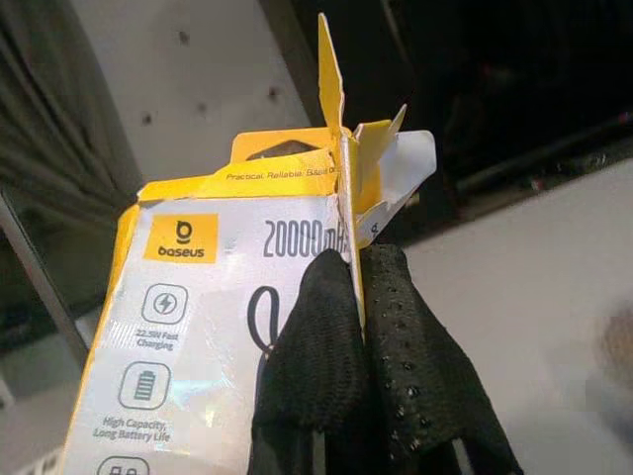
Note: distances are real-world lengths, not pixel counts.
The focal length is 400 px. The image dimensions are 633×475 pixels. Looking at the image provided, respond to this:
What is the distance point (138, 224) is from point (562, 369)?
12.06 inches

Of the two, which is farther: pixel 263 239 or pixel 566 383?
pixel 566 383

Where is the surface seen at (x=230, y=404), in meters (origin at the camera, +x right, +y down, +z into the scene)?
(-0.026, 0.049, 0.119)

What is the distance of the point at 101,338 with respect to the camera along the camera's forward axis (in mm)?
133

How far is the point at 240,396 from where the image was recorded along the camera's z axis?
0.391ft

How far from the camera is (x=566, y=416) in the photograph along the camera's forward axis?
0.26m

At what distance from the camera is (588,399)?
0.26 meters

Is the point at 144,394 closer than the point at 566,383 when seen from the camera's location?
Yes

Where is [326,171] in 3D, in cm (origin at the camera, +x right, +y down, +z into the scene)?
(0.3, -2.2, 14.1)

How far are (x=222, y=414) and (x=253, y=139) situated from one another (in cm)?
10.1

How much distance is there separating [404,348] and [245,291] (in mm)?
82

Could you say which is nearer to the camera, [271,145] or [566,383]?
[271,145]

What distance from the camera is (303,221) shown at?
138 millimetres

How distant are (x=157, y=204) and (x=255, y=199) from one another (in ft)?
0.13

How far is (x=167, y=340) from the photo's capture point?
0.13 metres

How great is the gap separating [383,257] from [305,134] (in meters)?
0.09

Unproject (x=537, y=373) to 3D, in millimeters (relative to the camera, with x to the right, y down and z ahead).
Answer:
(166, 104, 305)

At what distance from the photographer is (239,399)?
0.390 feet

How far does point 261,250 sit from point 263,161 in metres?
0.04

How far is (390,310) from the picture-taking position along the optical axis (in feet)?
0.22

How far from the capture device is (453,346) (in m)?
0.06
